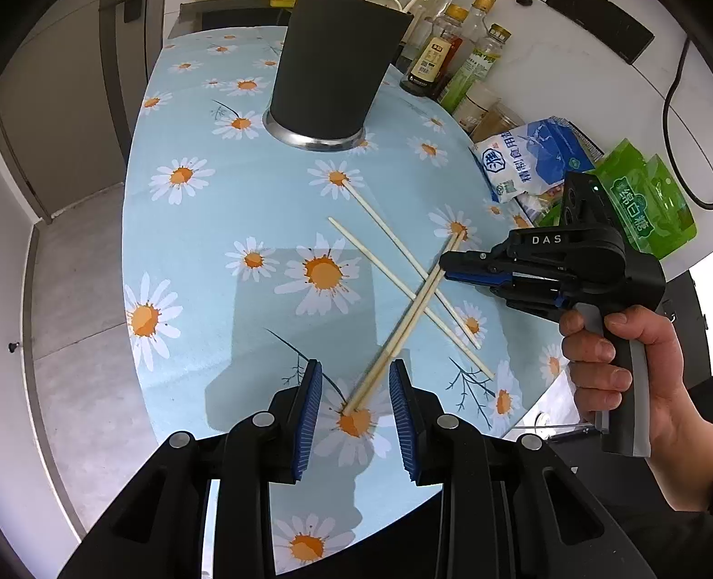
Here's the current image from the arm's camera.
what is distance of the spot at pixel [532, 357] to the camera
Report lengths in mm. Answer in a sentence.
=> It's roughly 239 millimetres from the lens.
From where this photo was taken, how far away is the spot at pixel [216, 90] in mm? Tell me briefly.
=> Close to 267 millimetres.
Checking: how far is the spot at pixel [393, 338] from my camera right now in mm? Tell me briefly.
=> Estimated at 198 millimetres.
